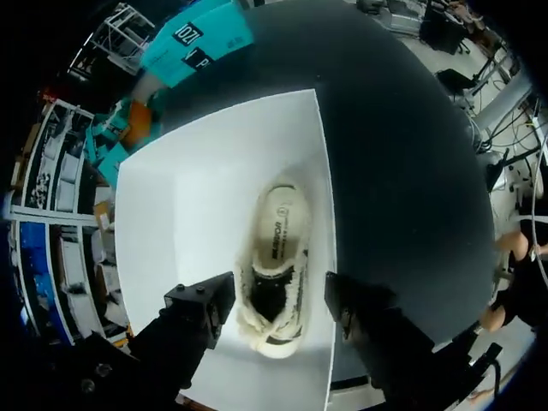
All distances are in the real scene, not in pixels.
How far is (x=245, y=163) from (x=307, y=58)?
0.278 metres

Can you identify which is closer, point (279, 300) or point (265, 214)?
point (279, 300)

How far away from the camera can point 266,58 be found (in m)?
0.308

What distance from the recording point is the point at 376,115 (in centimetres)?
24.5

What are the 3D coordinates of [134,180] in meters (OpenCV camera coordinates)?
(-0.238, -0.051, 0.224)

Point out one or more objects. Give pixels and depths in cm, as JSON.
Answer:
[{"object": "cream shoe", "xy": [276, 247], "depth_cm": 24.2}]

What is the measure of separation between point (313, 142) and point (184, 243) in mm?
285

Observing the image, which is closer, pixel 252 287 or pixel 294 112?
pixel 294 112

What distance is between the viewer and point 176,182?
0.320m

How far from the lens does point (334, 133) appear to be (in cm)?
26.0

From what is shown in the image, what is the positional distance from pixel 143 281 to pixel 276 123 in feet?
1.032

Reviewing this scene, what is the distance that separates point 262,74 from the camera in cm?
30.5

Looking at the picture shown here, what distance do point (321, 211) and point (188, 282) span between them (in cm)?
27.8

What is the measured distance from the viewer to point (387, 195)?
0.235m

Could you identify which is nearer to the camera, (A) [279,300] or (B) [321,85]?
(A) [279,300]

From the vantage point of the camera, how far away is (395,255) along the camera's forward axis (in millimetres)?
224

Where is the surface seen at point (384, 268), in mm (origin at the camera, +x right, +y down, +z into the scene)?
(155, 85, 227)

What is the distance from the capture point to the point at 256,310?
0.637 feet
